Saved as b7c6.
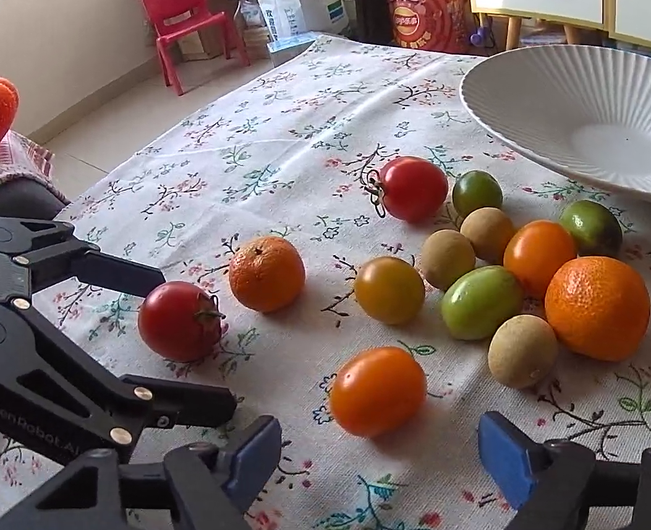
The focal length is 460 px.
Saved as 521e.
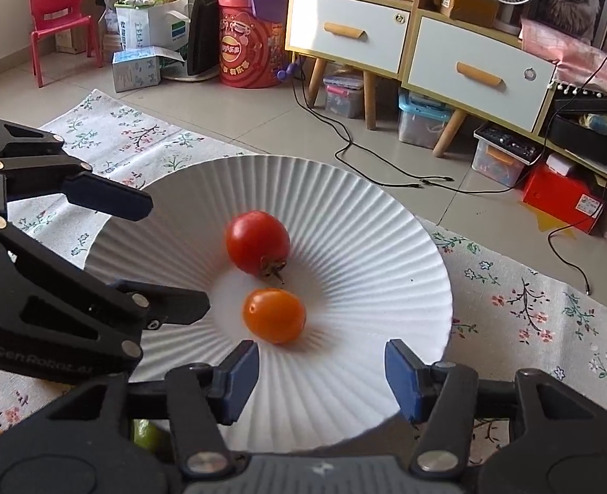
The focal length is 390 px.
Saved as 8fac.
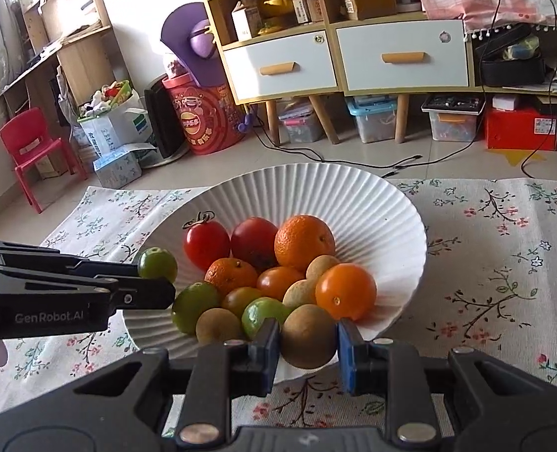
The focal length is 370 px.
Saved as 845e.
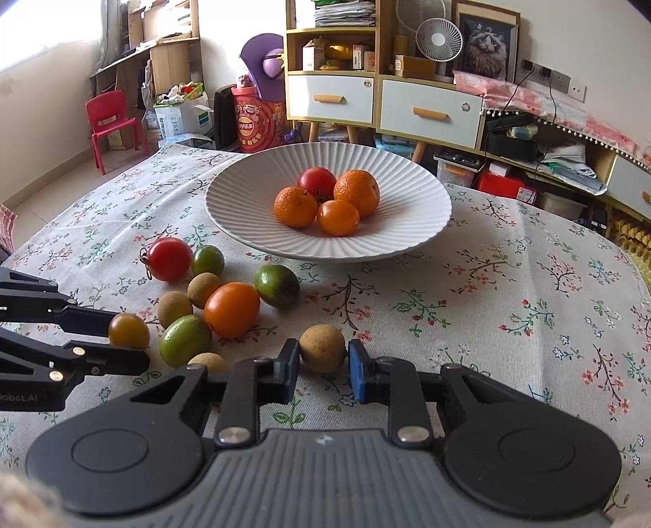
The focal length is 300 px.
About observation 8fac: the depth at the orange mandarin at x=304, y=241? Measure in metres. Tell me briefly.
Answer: Maybe 0.237 m.
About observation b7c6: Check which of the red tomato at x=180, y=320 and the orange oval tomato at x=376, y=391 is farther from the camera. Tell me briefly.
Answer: The more distant is the red tomato.
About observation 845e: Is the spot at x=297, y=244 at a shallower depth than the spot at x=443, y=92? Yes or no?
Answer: yes
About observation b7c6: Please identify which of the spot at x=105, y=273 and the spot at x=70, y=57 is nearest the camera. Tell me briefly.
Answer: Looks like the spot at x=105, y=273.
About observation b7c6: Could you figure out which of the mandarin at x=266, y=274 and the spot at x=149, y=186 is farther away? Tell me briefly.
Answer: The spot at x=149, y=186 is the more distant one.
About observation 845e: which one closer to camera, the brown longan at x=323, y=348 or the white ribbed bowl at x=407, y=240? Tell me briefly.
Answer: It's the brown longan.
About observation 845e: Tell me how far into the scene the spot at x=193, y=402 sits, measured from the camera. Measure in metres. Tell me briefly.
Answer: Estimated at 0.069 m.
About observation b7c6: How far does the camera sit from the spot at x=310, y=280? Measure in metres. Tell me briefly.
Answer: About 0.232 m.
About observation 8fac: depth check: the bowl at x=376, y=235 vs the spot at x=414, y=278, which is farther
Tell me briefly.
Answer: The bowl at x=376, y=235 is more distant.
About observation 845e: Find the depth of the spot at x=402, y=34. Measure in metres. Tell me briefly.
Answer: 0.913 m, roughly.
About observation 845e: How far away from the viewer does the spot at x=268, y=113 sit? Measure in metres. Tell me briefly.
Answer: Its depth is about 1.272 m.
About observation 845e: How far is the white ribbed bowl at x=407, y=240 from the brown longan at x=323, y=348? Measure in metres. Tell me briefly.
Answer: Best guess: 0.107 m.
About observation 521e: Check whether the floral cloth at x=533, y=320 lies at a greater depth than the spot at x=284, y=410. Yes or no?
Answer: yes
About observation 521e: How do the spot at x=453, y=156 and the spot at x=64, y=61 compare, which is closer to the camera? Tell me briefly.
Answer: The spot at x=453, y=156, I think.
